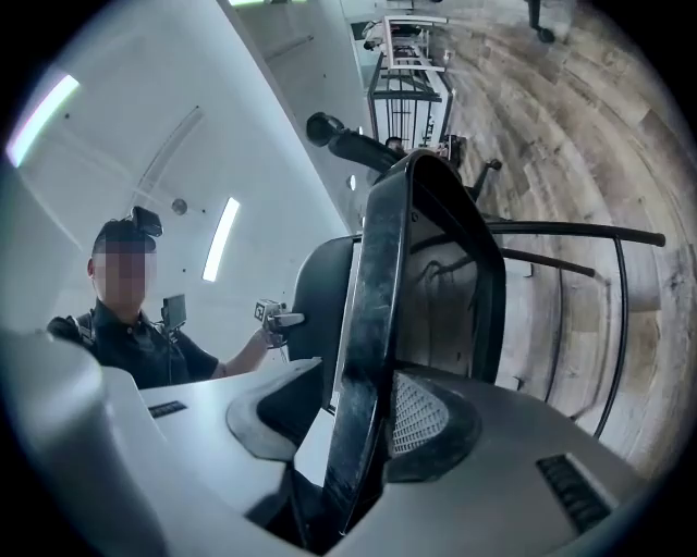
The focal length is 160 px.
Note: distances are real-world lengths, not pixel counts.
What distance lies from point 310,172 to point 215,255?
2270 mm

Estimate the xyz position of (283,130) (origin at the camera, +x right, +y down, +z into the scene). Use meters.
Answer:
(-1.028, -2.256, 1.895)

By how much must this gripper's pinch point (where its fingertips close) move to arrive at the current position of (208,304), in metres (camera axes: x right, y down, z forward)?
(-2.608, 0.431, 2.334)

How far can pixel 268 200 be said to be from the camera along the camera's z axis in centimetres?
345.9

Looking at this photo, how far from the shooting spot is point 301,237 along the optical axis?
5.12 m

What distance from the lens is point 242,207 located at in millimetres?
2835

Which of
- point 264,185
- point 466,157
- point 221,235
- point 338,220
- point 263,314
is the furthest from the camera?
point 338,220

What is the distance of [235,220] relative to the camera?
2778mm

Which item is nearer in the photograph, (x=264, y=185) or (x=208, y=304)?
(x=208, y=304)

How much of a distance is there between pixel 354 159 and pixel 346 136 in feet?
0.41

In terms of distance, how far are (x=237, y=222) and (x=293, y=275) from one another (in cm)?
249.7

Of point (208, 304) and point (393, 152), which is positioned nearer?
point (393, 152)

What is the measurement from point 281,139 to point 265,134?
29.0 centimetres

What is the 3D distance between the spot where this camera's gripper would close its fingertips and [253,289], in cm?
413.0

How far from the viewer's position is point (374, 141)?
70.7 centimetres

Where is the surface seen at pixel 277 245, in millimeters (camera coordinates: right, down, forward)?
(-1974, -866, 4122)

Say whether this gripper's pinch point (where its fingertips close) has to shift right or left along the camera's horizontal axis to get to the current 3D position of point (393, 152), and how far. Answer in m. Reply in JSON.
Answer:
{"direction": "right", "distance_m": 0.232}

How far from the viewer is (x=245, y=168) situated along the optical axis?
259.4 centimetres

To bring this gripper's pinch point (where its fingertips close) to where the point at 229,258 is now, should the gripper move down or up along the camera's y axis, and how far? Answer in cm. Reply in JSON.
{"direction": "up", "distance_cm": 43.6}

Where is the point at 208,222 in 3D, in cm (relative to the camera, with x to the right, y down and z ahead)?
(-246.4, -95.7, 223.5)

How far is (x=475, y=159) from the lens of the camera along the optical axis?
98.2 cm

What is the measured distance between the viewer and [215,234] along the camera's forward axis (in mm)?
1734

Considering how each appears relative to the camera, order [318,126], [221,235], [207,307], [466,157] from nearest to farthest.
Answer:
[318,126], [466,157], [221,235], [207,307]

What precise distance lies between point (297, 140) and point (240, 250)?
7.797ft

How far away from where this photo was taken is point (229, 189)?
8.012 ft

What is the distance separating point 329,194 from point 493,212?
3403mm
